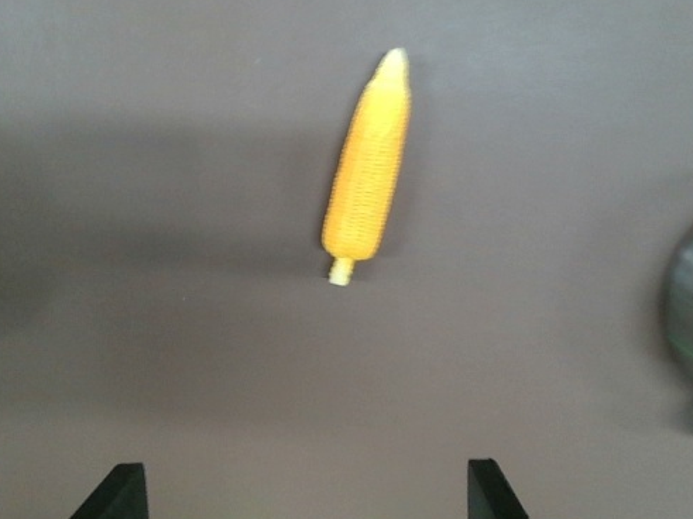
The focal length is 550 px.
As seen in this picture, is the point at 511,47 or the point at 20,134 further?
the point at 20,134

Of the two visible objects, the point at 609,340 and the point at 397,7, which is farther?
the point at 609,340

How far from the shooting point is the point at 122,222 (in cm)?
52.9

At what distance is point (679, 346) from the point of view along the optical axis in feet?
1.635

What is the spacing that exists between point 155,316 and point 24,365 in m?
0.165

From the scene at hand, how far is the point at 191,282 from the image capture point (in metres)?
0.545

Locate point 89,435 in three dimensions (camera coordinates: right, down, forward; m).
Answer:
(-0.290, 0.198, 0.608)

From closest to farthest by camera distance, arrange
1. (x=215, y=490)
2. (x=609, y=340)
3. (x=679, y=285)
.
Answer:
(x=679, y=285)
(x=609, y=340)
(x=215, y=490)

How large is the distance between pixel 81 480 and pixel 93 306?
0.227 m

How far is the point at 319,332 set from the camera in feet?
1.817

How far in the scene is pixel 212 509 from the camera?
2.068 feet

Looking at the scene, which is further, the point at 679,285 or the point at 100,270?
the point at 100,270

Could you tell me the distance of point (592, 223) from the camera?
1.657ft

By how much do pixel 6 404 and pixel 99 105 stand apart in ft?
1.165

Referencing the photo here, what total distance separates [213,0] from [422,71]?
188 mm

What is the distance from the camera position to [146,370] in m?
0.578

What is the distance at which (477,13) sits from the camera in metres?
0.458

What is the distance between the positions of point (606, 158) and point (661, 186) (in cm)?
5.8

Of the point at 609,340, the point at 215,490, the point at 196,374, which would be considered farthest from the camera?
the point at 215,490

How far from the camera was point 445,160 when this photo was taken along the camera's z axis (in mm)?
496

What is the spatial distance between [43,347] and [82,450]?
0.433 feet

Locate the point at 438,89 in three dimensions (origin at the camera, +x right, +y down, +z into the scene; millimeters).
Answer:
(80, -148, 479)

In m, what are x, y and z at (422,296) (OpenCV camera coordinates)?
(0.075, 0.037, 0.537)
